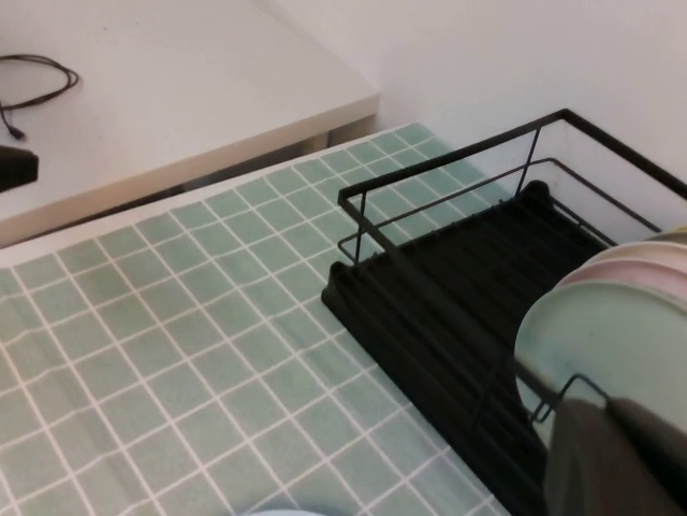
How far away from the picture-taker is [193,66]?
852mm

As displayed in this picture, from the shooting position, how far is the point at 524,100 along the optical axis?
710 millimetres

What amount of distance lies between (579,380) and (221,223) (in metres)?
0.381

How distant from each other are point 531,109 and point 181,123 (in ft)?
1.296

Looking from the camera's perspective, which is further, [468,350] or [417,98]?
[417,98]

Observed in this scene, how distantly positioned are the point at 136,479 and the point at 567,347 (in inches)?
12.27

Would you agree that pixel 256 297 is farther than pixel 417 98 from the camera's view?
No

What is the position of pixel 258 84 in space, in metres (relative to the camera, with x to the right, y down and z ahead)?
(-0.099, -0.234, 0.839)

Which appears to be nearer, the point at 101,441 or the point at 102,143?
the point at 101,441

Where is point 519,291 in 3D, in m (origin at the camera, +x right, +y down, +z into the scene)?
(0.174, 0.024, 0.614)

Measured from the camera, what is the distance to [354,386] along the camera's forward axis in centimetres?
53.9

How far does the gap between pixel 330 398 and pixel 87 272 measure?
0.254 metres

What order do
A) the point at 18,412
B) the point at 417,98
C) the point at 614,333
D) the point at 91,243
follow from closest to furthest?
the point at 614,333, the point at 18,412, the point at 91,243, the point at 417,98

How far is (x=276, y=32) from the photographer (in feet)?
3.090

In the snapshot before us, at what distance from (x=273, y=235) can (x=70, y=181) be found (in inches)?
8.42

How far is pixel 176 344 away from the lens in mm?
551

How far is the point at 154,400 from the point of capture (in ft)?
1.682

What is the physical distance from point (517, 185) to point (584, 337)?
0.370m

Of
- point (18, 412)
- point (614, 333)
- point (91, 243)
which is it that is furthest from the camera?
point (91, 243)

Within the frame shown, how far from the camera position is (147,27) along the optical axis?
0.911 metres

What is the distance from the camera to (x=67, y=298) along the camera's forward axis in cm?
57.5

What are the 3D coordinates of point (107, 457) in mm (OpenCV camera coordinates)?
(-165, 140, 476)

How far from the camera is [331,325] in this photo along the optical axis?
0.583 meters
